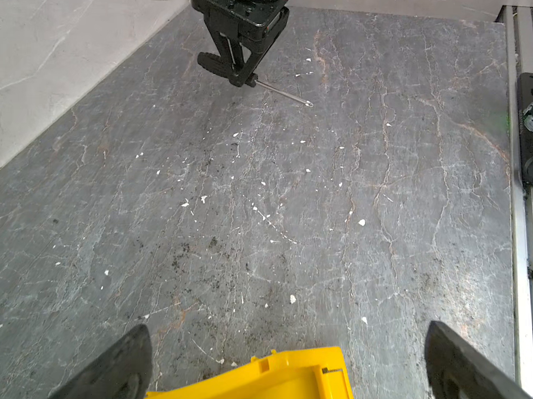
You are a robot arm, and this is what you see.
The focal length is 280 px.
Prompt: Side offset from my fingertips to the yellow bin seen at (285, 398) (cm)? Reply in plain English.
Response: 0.1 centimeters left or so.

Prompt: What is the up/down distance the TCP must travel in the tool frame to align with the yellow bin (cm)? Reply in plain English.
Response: You need 17.3 centimeters down.

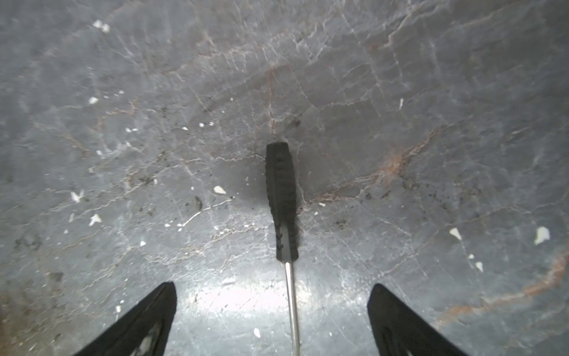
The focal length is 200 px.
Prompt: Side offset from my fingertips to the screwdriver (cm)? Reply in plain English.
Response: 0.4 centimeters right or so.

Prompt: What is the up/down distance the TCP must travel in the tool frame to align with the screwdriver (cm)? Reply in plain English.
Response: You need 3.5 centimeters up.

